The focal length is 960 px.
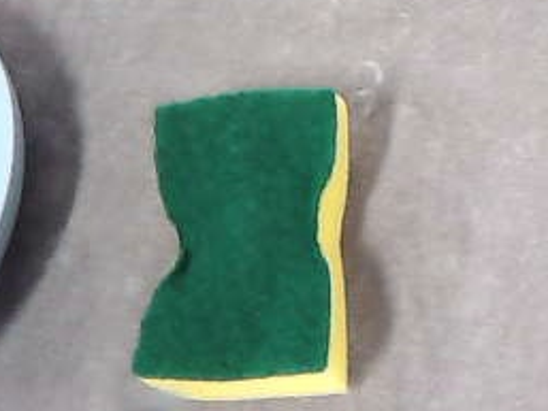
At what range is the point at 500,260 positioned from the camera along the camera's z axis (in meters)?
0.317

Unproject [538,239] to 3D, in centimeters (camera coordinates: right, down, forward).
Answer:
(8.8, 1.1, 31.4)

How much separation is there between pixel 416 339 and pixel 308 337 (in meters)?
0.042

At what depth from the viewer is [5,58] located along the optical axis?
1.413ft

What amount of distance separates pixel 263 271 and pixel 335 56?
0.101 metres

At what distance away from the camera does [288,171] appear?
32.4cm

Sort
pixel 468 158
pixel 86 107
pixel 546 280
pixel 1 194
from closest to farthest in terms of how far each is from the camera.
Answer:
pixel 546 280 < pixel 468 158 < pixel 1 194 < pixel 86 107

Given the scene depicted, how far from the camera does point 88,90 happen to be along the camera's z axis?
1.341 ft

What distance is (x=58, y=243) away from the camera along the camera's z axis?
1.272 feet

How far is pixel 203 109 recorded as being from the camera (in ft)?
1.110

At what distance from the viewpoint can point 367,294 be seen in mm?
332

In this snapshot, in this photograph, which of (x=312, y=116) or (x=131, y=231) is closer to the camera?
(x=312, y=116)

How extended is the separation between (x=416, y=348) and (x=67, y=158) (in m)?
0.165

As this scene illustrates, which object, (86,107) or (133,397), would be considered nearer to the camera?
(133,397)

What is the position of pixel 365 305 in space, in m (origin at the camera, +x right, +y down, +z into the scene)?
(0.031, 0.035, 0.331)

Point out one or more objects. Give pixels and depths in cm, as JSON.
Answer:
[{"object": "sponge", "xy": [248, 243], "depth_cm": 31.6}]

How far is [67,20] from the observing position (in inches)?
16.77

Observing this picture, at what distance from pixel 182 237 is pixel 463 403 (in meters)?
0.109
